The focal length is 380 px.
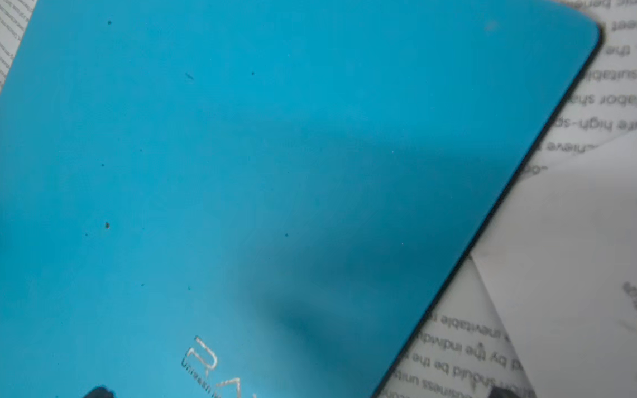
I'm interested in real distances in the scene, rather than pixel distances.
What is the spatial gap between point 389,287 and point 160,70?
12.1 cm

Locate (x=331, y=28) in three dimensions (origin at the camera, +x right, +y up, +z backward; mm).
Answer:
(4, 54, -127)

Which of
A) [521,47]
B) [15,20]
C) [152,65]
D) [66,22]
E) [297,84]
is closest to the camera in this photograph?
[521,47]

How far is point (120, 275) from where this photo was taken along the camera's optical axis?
0.508 ft

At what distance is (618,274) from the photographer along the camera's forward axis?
0.099 m

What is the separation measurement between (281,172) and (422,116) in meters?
0.049

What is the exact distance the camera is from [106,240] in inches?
6.25

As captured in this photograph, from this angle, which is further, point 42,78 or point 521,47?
point 42,78

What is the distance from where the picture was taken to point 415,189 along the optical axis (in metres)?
0.116

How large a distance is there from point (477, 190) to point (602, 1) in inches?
2.22

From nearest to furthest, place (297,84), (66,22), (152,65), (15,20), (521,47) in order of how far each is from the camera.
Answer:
(521,47), (297,84), (152,65), (66,22), (15,20)

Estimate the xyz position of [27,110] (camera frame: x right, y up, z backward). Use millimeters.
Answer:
(-151, 43, -186)

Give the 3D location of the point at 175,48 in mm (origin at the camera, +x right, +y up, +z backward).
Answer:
(-59, 58, -151)

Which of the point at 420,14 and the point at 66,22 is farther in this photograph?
the point at 66,22

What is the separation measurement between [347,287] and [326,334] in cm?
1.6

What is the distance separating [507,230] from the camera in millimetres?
109

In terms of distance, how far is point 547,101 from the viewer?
10.5 cm

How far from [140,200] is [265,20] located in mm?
84

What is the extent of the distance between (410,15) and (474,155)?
46 millimetres

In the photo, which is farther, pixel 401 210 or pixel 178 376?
pixel 178 376

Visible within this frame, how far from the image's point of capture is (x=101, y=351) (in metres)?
0.157

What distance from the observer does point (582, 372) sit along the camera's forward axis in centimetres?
10.0

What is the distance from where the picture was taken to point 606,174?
3.97 inches
